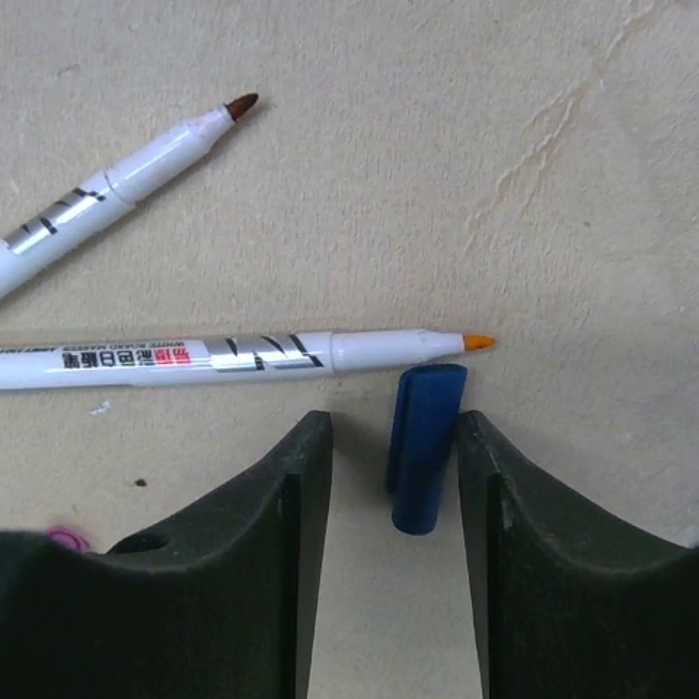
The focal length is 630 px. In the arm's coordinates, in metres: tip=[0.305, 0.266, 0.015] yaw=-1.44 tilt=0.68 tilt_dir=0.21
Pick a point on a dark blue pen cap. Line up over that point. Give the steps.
Dark blue pen cap: at (428, 385)
Going straight down, the gripper lands at: (394, 424)
Gap right in the picture ≈ 0.009 m
Gap up in the picture ≈ 0.011 m
Picture right, in the arm's axes = (cos(yaw), sin(yaw)) = (cos(-1.44), sin(-1.44)) = (0.130, -0.991)
Picture up, in the arm's axes = (-sin(yaw), cos(yaw)) = (0.991, 0.130)
Move = gap right · picture right + gap up · picture up = 0.009 · (0.130, -0.991) + 0.011 · (0.991, 0.130) = (0.012, -0.007) m
New position = tip + move = (0.305, 0.266) + (0.012, -0.007) = (0.317, 0.259) m
Length of the move = √(0.012² + (-0.007)²) = 0.014 m
Already lined up (within 0.02 m)? 0.014 < 0.02, so yes
